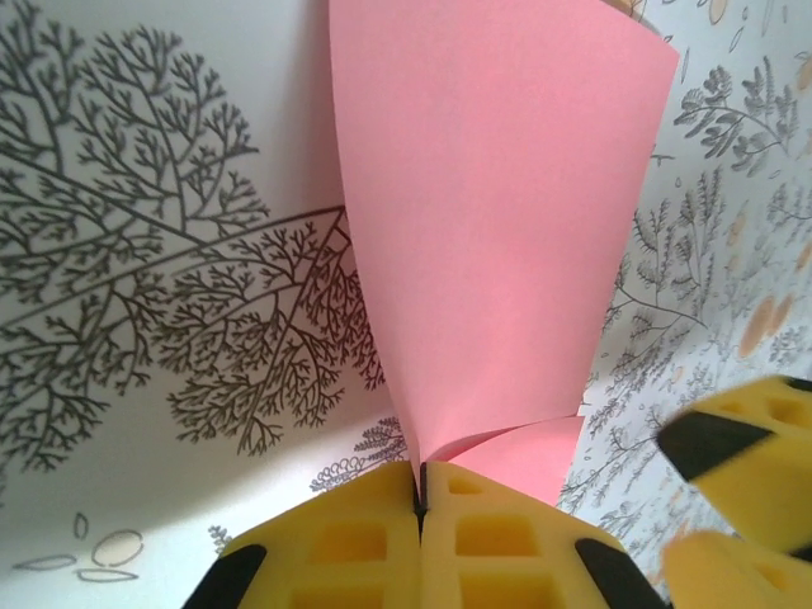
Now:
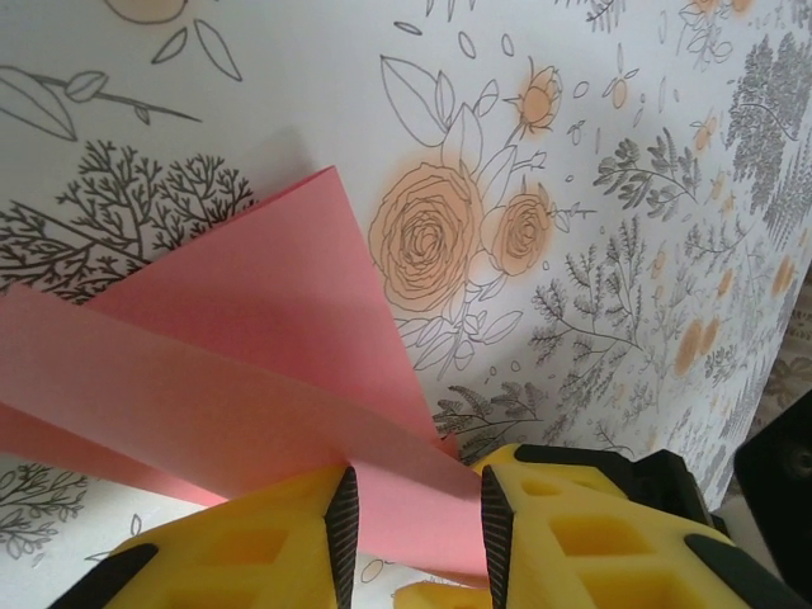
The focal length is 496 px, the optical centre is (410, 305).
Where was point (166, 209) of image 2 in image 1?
[95, 107]
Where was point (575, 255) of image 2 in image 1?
[644, 211]
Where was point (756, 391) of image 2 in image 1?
out of view
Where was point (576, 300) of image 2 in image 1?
[640, 266]
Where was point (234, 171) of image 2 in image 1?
[196, 59]
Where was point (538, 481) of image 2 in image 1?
on the gripper
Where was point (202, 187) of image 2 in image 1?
[148, 77]
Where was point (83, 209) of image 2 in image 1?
out of view
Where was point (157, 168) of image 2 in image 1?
[75, 40]
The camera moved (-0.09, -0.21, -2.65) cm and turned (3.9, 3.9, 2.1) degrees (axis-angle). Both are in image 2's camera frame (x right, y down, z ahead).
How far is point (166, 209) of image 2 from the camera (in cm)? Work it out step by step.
Match in image 1: (95, 107)
Lens distortion: small
With the camera's turn undone = (95, 107) rotated by (-3.9, -3.9, -2.1) degrees = (47, 149)
Disparity in x = 47 - 166 = -119 px
Pixels from centre = 47 - 410 = -363 px
Depth = (focal length * move right - pixels from centre * move ahead) / disparity = (496 * (-0.09) - (-363) * (-2.65)) / (-119) = (-44.64 - 961.95) / (-119) = -1006.59 / (-119) = 8.5 cm
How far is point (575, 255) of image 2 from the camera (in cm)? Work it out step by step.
Match in image 1: (644, 211)
Lens distortion: small
With the camera's turn undone = (644, 211) rotated by (-3.9, -3.9, -2.1) degrees = (599, 240)
Disparity in x = 599 - 575 = 24 px
Pixels from centre = 599 - 410 = 189 px
Depth = (focal length * move right - pixels from centre * move ahead) / disparity = (496 * (-0.09) - 189 * (-2.65)) / 24 = (-44.64 - (-500.85)) / 24 = 456.21 / 24 = 19.0 cm
